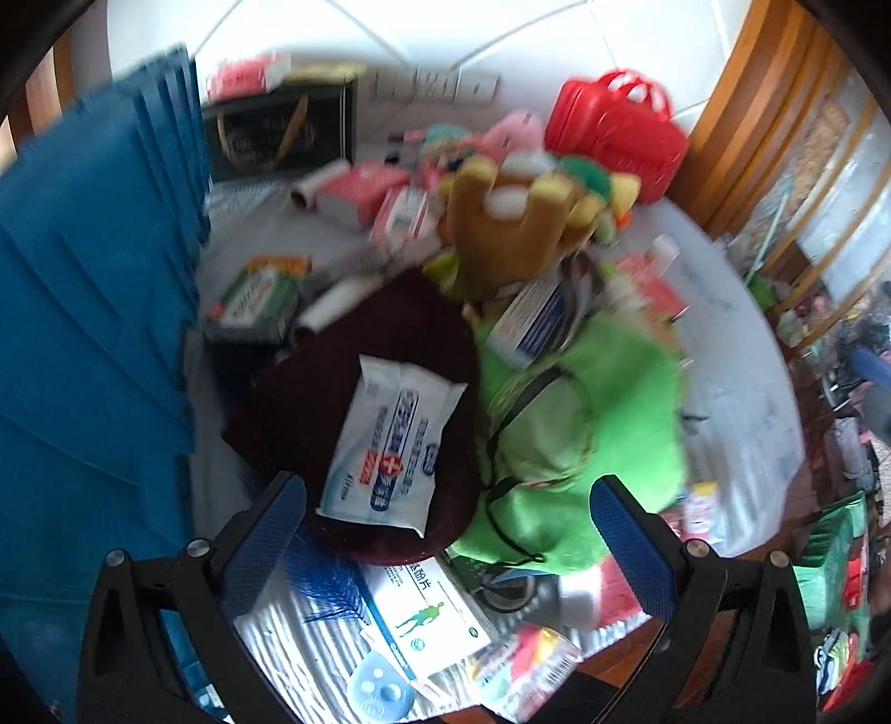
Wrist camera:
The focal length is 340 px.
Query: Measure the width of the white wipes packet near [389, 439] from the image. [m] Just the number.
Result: 0.064
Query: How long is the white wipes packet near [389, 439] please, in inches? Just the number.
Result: 4.4
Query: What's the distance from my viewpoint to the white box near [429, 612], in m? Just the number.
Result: 0.192
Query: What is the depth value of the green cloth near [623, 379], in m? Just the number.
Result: 0.210
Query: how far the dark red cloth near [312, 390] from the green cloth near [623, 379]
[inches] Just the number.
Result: 8.2
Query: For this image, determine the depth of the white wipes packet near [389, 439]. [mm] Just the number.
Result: 211
